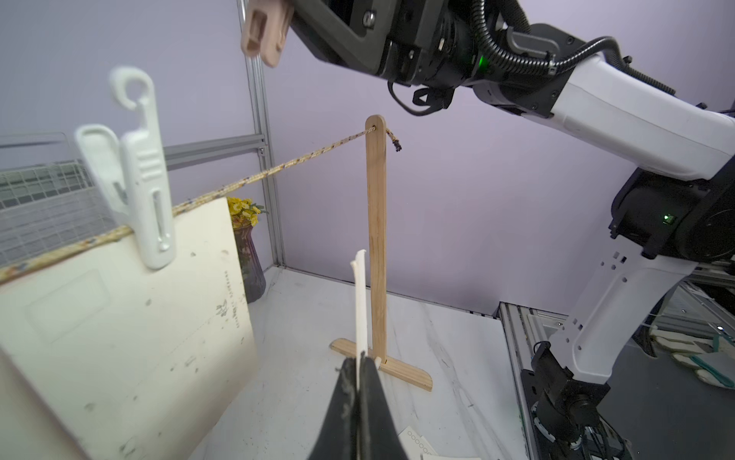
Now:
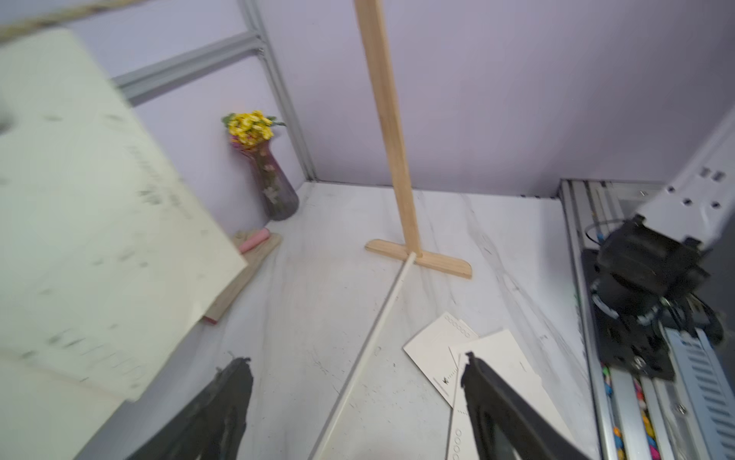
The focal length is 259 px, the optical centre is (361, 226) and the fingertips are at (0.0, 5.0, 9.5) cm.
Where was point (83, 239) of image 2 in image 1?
[171, 347]
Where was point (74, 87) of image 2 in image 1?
[212, 233]
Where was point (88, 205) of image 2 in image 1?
[185, 318]
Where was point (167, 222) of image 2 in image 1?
[223, 331]
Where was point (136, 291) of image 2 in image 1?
[184, 397]
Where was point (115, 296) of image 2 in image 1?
[171, 402]
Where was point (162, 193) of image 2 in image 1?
[229, 306]
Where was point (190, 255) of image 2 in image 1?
[227, 361]
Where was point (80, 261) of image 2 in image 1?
[163, 368]
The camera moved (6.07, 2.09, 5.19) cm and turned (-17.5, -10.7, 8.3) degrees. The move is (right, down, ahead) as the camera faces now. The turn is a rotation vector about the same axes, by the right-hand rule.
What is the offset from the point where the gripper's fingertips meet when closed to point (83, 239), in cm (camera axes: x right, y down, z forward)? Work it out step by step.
In image 1: (171, 347)
Lens distortion: small
Without the rotation = (171, 347) rotated by (17.5, 10.7, -8.3) degrees = (260, 271)
Shift in x = 260 - 83 = 177 px
Pixels from centre = 260 - 361 = -101 px
Depth = (focal length × move right - pixels from centre × move ahead) / shift = (259 × 6.07 - (-101) × 5.19) / 177 = (1572.13 - (-524.19)) / 177 = 2096.32 / 177 = 11.8 cm
Right of the camera = (x - centre x) × depth / focal length = (83 - 361) × 11.8 / 259 = -12.7 cm
Down from the camera = (y - centre y) × depth / focal length = (239 - 226) × 11.8 / 259 = 0.6 cm
Offset = (right, down, depth) - fingertips = (-12.7, 0.6, 11.8) - (0.0, 5.0, 9.5) = (-12.7, -4.4, 2.3) cm
Would closing now pinch that exact spot? no
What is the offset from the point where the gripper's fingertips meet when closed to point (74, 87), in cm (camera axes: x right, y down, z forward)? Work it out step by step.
In image 1: (212, 233)
Lens distortion: small
Without the rotation = (212, 233) rotated by (17.5, 10.7, -8.3) degrees = (265, 172)
Shift in x = 265 - 74 = 191 px
Pixels from centre = 265 - 361 = -96 px
Depth = (focal length × move right - pixels from centre × move ahead) / shift = (259 × 6.07 - (-96) × 5.19) / 191 = (1572.13 - (-498.24)) / 191 = 2070.37 / 191 = 10.8 cm
Right of the camera ≈ -12.0 cm
Down from the camera ≈ -5.4 cm
Offset = (right, down, depth) - fingertips = (-12.0, -5.4, 10.8) - (0.0, 5.0, 9.5) = (-12.0, -10.4, 1.3) cm
Would closing now pinch that exact spot? no
